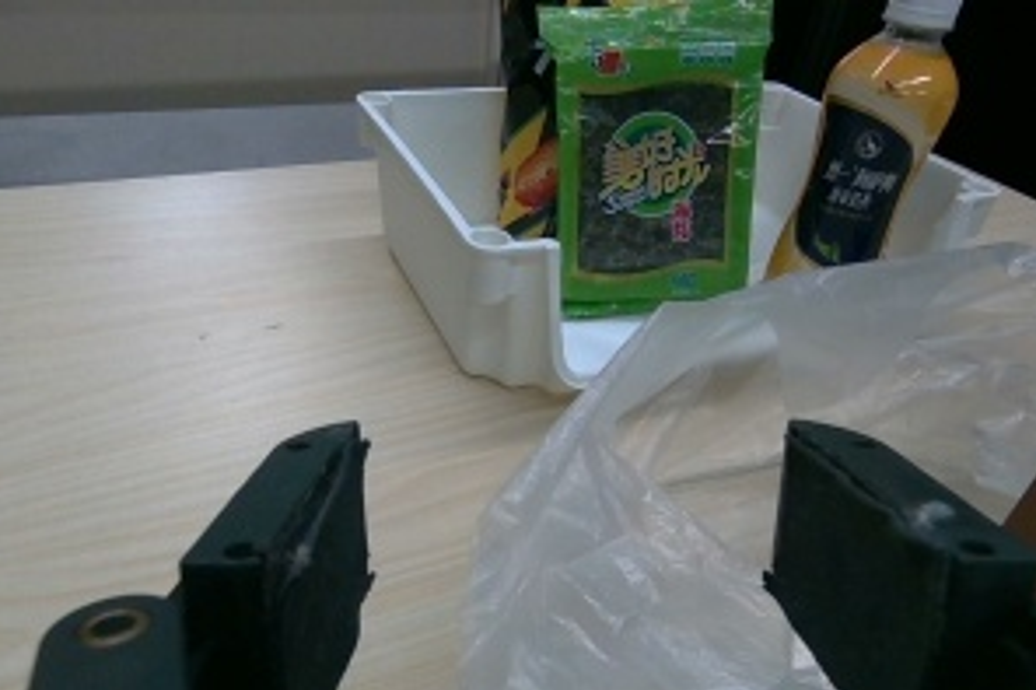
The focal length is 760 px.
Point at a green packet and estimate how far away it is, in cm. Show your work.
Position in the image: (656, 64)
Edge pixels: (561, 162), (753, 158)
Apparent size = √((753 - 561)² + (162 - 158)²) = 192 px
Real size ≈ 10.1 cm
Depth = focal length · real size / apparent size = 760 · 10.1 / 192 = 40.0 cm
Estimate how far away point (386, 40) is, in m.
1.59
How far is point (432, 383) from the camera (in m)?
0.35
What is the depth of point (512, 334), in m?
0.33
